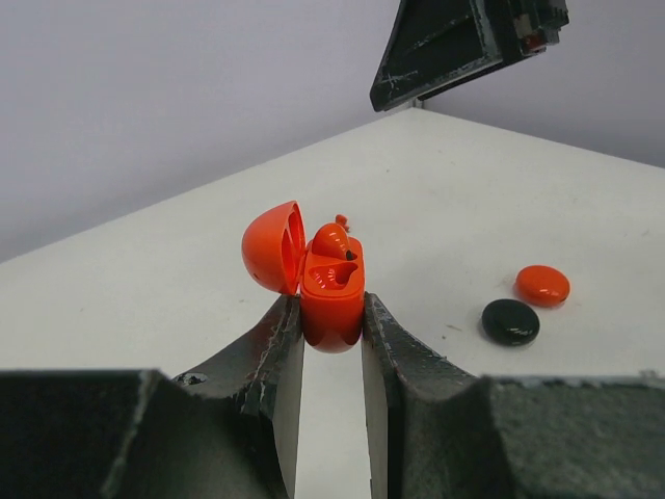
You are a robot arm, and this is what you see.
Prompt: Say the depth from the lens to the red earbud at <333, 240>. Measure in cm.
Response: around 14.3 cm

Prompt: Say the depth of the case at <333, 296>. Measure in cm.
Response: around 12.0 cm

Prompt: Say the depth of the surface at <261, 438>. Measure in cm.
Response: around 6.9 cm

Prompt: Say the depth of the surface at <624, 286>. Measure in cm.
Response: around 41.0 cm

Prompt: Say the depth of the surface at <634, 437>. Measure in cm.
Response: around 3.1 cm

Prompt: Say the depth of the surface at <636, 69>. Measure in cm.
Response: around 61.2 cm

